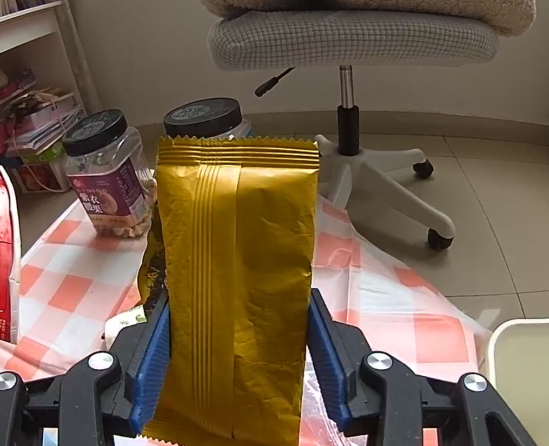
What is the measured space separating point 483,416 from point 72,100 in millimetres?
1486

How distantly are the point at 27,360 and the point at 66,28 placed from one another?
4.136ft

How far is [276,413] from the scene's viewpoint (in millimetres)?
103

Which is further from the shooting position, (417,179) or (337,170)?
(417,179)

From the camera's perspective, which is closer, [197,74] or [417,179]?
[417,179]

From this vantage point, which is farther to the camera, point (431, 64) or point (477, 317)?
point (477, 317)

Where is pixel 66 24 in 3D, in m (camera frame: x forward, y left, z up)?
(0.944, 0.795, 0.783)

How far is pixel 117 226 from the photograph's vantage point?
1.441ft

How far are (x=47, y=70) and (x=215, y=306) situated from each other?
4.921 ft

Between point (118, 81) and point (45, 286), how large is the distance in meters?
1.092

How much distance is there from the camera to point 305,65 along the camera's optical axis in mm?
402

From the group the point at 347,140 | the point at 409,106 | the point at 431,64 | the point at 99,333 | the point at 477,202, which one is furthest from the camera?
the point at 409,106

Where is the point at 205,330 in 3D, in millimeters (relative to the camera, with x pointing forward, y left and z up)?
(103, 22, -35)

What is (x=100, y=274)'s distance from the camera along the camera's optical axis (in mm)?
396

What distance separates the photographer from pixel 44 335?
318 mm

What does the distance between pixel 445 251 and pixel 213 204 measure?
2.441 ft

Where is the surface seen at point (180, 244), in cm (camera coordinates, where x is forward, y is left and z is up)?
(10.4, 3.0, -0.7)

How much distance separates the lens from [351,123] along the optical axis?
0.714 m

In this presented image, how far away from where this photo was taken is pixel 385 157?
0.837 metres

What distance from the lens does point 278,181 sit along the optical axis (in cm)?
10.2

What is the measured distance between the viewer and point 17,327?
0.169 m

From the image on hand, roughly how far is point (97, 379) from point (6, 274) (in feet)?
0.565

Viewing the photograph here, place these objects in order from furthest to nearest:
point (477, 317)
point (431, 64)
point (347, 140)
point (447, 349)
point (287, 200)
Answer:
point (347, 140) > point (477, 317) > point (431, 64) > point (447, 349) > point (287, 200)
